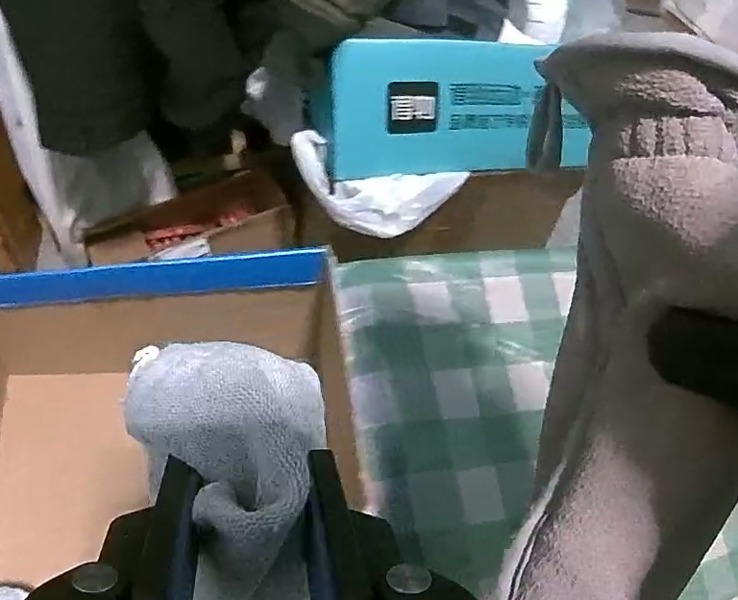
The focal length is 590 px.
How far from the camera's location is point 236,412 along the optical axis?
0.108 m

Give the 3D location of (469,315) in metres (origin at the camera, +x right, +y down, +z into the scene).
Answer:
(0.073, 0.011, 0.420)

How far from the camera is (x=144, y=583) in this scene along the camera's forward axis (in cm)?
7.3

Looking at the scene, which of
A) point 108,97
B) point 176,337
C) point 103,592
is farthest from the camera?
point 108,97

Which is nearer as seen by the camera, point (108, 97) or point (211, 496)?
point (211, 496)

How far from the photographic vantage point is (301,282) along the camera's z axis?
1.019 feet

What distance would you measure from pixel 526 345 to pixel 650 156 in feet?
0.979

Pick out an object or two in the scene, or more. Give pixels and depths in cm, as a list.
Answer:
- green-and-white checked tablecloth (452, 338): 40.8 cm
- light blue-grey rolled sock (240, 435): 10.6 cm

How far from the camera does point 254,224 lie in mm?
737

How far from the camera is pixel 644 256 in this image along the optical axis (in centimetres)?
13.5

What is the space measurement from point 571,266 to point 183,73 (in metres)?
0.394

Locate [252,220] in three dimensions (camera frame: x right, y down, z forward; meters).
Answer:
(-0.147, -0.101, 0.733)

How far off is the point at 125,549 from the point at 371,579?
0.130 feet

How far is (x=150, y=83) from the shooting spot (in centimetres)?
53.0

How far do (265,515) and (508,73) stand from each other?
539 millimetres

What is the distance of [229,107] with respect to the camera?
57.1 cm

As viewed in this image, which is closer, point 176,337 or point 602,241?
point 602,241

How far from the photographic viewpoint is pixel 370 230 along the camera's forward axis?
584mm
